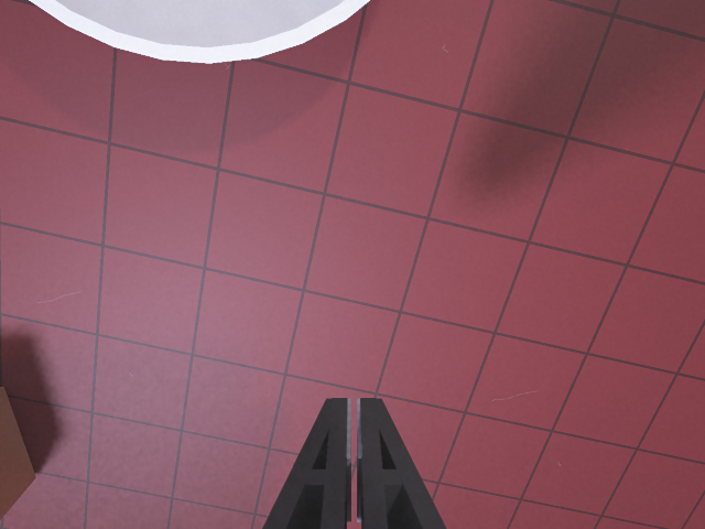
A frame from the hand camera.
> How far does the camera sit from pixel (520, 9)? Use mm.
132
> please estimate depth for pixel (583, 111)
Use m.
0.141
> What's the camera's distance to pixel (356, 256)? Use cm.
15.7
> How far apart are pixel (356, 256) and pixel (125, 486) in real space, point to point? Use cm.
13.1
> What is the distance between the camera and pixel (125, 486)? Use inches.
7.5
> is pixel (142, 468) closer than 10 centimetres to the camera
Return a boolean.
False
